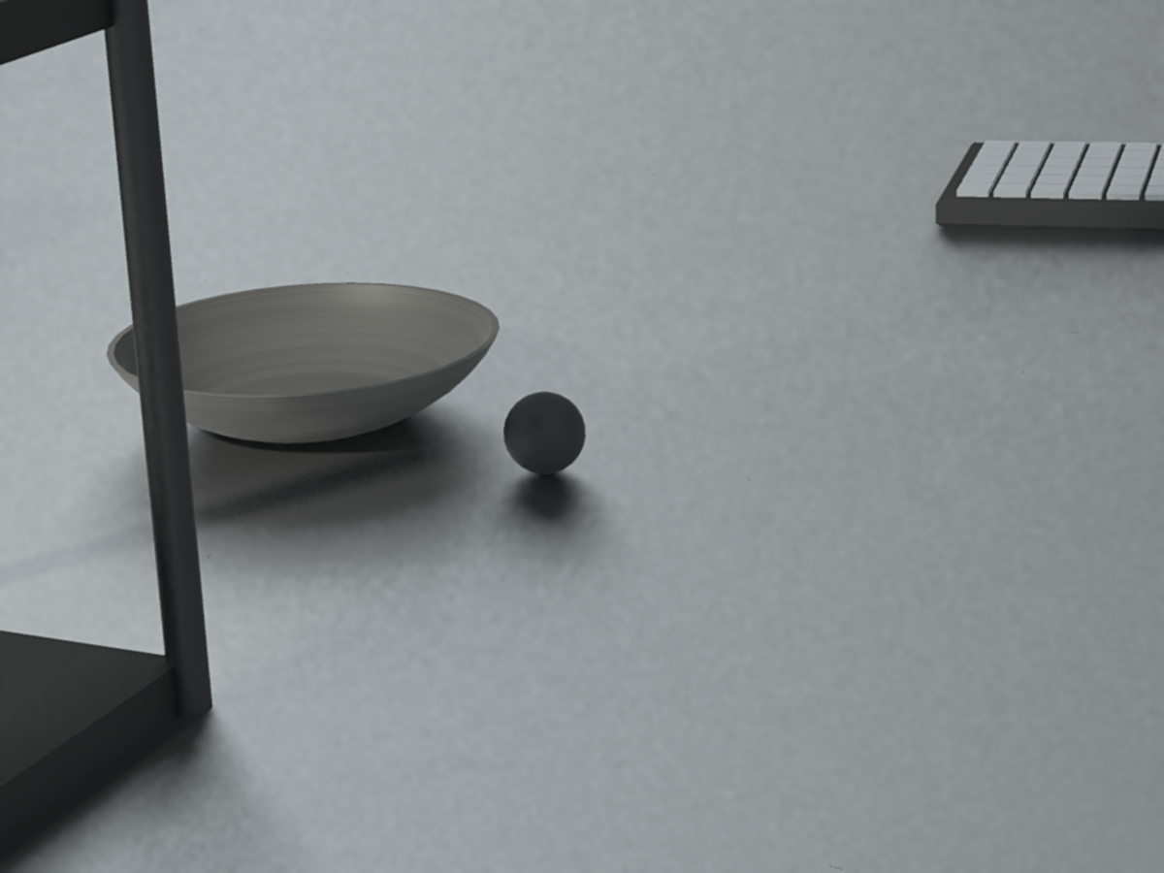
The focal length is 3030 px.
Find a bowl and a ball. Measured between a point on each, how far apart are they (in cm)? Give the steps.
Bowl: pixel (319, 357), depth ≈ 135.1 cm
Ball: pixel (544, 433), depth ≈ 119.5 cm
Gap across the image ≈ 10.8 cm
Depth gap = 135.1 − 119.5 = 15.6 cm
Straight-line distance = √(gap across the image² + depth gap²) = √(10.8² + 15.6²) = 19.0 cm
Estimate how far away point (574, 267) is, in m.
1.506
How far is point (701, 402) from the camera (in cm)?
129.3
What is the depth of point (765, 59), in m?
1.962
